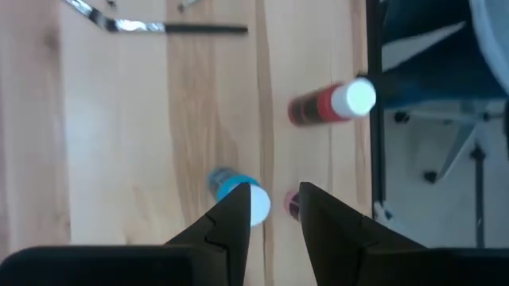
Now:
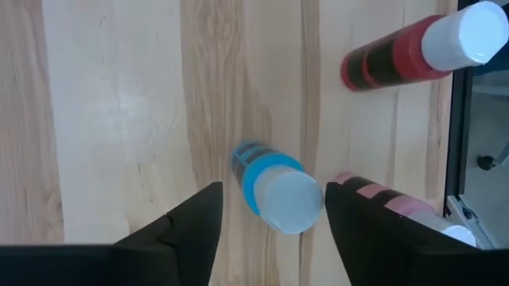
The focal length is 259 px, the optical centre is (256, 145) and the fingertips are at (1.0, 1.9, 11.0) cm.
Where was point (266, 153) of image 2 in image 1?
[234, 175]
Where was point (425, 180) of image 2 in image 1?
[356, 191]
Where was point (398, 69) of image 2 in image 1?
[321, 115]
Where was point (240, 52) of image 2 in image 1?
[213, 101]
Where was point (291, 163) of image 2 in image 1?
[254, 182]
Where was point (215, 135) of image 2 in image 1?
[195, 163]
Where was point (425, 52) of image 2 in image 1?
[333, 106]
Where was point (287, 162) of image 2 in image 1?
[251, 181]
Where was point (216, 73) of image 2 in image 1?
[195, 117]
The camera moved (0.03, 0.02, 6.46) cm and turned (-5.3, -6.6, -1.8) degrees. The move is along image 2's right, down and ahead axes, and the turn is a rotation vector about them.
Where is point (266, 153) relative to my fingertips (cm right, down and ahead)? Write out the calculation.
In image 1: (234, 175)
Lens distortion: small
With the camera's turn undone = (234, 175) rotated by (5.3, 6.6, 1.8) degrees = (263, 151)
Shift in x = 263 − 266 = -3 px, too small to triangulate
Depth ≈ 14.3 cm
Right of the camera = (x − centre x) × depth ÷ focal length = (266 − 256) × 14.3 ÷ 259 = 0.6 cm
Down from the camera = (y − centre y) × depth ÷ focal length = (153 − 145) × 14.3 ÷ 259 = 0.4 cm
From the fingertips = (right, down, depth) − fingertips = (0.6, 0.4, 14.3) − (1.0, 1.9, 11.0) = (-0.4, -1.5, 3.3) cm
Between the fingers? no
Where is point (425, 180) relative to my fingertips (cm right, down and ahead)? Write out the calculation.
In image 1: (356, 191)
Lens distortion: small
With the camera's turn undone = (356, 191) rotated by (5.3, 6.6, 1.8) degrees = (389, 172)
Shift in x = 389 − 425 = -36 px
Pixels from centre = 389 − 256 = 133 px
Depth = (focal length × move right − pixels from centre × move ahead) ÷ shift = (259 × 0.03 − 133 × 6.46) ÷ (-36) = (7.77 − 859.18) ÷ (-36) = -851.41 ÷ (-36) = 23.7 cm
Right of the camera ≈ 15.8 cm
Down from the camera ≈ 3.3 cm
From the fingertips = (right, down, depth) − fingertips = (15.8, 3.3, 23.7) − (1.0, 1.9, 11.0) = (14.8, 1.4, 12.7) cm
Between the fingers? no
